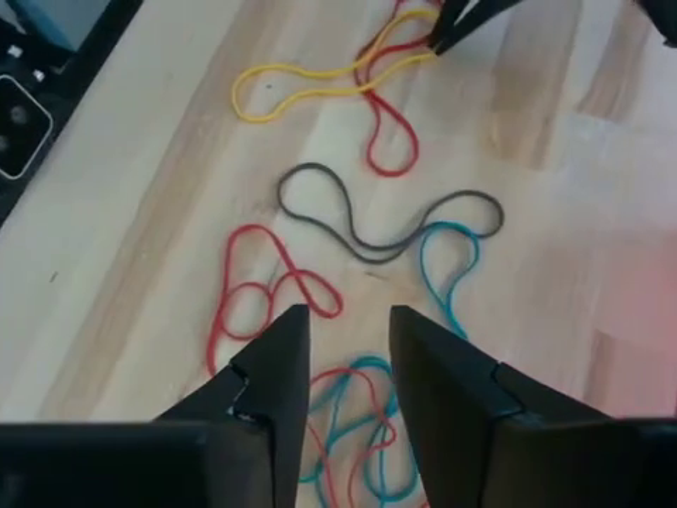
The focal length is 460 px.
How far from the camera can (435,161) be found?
10.47 inches

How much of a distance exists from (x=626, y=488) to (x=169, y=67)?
0.304 meters

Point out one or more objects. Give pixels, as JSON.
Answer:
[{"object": "grey band", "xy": [350, 234]}]

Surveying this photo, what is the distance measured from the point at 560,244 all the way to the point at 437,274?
70 millimetres

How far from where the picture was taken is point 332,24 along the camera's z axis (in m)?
0.294

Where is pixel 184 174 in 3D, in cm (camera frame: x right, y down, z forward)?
(-8.8, -4.5, 25.7)

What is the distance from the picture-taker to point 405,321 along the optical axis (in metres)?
0.098

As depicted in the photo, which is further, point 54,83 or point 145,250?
point 54,83

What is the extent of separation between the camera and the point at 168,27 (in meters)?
0.289

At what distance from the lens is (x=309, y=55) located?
286 mm

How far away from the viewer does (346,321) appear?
23.6cm

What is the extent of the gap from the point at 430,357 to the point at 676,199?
0.256m

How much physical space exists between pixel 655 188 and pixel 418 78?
149mm

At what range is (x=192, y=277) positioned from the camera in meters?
0.239

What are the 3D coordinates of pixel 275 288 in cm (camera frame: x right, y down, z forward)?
(-3.3, 1.8, 23.8)

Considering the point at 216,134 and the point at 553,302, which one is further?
the point at 216,134

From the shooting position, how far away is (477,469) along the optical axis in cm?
6.7
